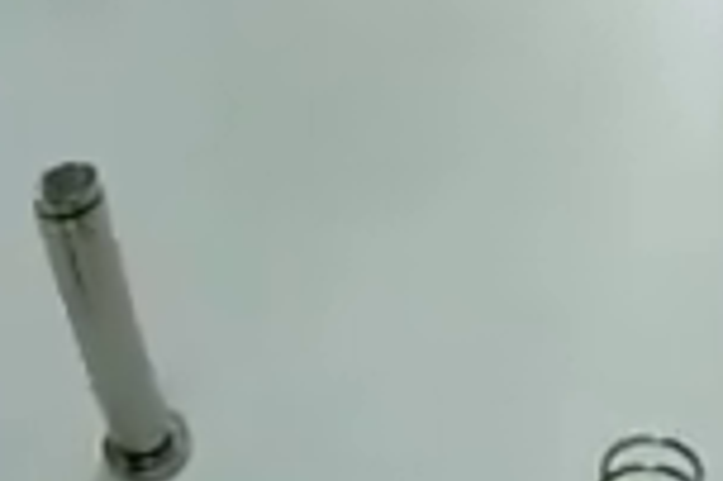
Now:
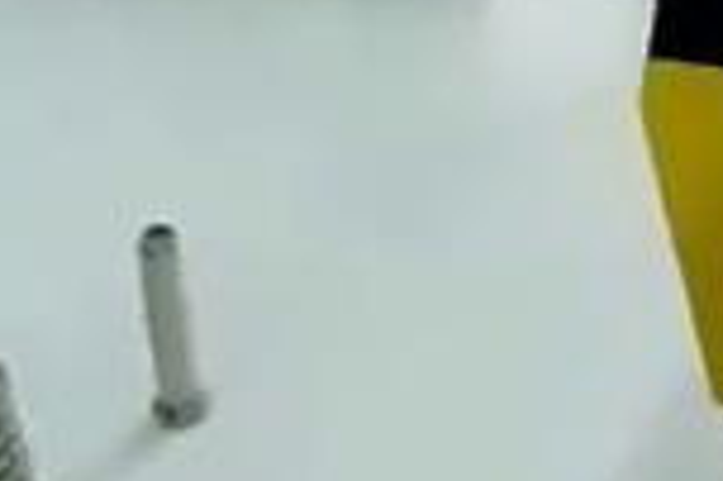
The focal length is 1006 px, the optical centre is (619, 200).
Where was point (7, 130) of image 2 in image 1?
out of view
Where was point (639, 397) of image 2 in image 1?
out of view
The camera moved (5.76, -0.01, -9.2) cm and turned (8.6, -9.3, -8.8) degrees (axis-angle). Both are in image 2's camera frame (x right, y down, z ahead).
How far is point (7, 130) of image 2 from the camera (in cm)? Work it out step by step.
Match in image 1: out of view, so can't triangulate
Depth by eye ≈ 42.7 cm
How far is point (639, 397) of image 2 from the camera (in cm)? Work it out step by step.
Match in image 1: out of view, so can't triangulate
Depth by eye ≈ 29.9 cm
